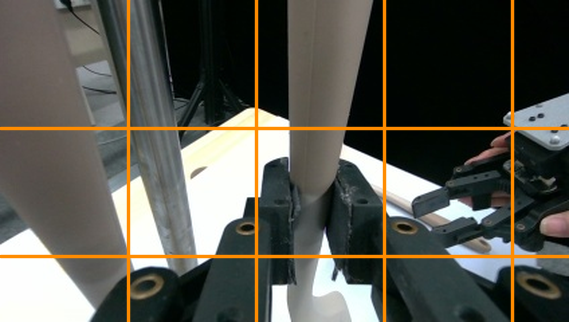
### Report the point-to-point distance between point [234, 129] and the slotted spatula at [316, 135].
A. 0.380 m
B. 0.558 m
B

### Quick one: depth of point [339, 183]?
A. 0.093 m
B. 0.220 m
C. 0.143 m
A

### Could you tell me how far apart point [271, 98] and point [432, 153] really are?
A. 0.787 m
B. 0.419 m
A

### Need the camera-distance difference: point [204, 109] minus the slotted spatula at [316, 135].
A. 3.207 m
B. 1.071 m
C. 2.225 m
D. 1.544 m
D

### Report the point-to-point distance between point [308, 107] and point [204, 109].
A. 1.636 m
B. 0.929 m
A

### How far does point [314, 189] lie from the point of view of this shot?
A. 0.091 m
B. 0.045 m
A

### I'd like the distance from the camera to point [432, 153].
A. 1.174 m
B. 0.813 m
A

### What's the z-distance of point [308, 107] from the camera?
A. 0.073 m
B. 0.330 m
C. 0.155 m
A

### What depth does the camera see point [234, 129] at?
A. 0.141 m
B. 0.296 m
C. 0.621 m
C

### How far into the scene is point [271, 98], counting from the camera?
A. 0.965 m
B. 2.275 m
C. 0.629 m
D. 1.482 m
D

